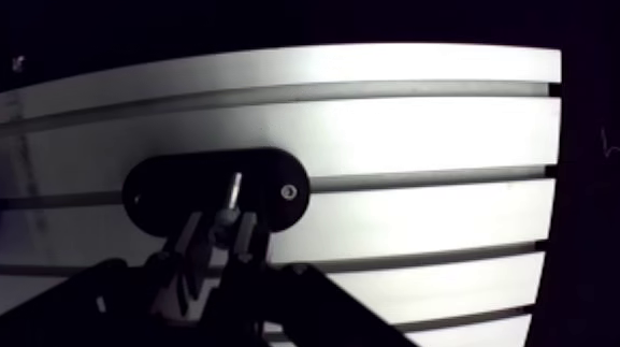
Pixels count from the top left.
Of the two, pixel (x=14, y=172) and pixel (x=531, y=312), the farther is pixel (x=531, y=312).
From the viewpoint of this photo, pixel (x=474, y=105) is 21 centimeters away.
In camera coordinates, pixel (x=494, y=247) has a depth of 24 centimeters.
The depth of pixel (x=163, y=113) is 21 centimeters.
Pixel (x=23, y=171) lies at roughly 22 centimeters from the camera.
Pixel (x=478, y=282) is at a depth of 24 centimeters.
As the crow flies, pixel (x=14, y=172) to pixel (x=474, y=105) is 28 centimeters.
